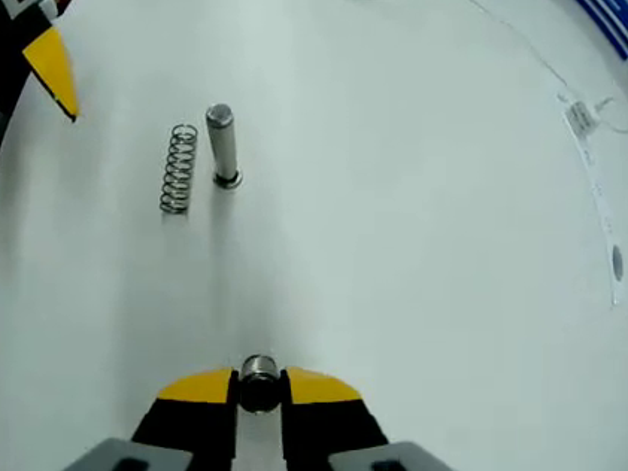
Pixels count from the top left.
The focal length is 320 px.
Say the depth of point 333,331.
15.7 centimeters.
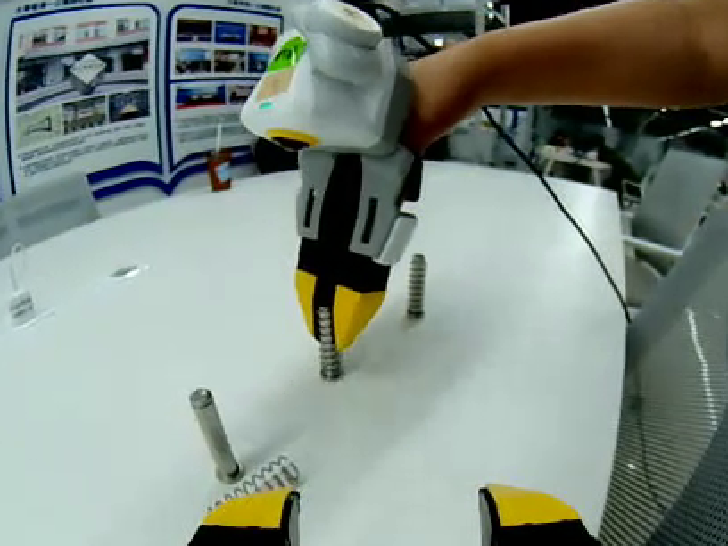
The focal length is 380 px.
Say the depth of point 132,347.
29.7 centimeters.
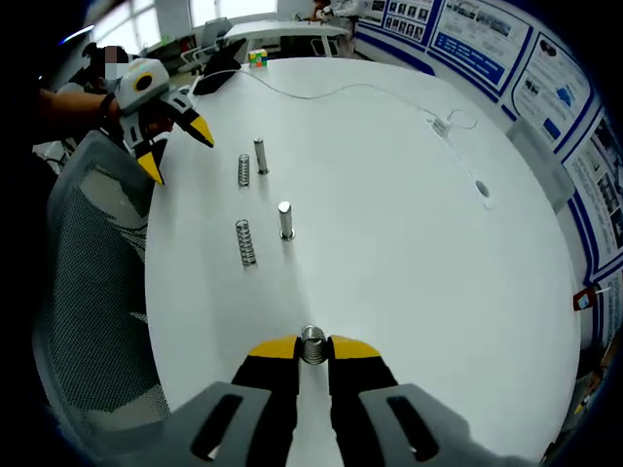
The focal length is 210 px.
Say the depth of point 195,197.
24.8 centimeters.
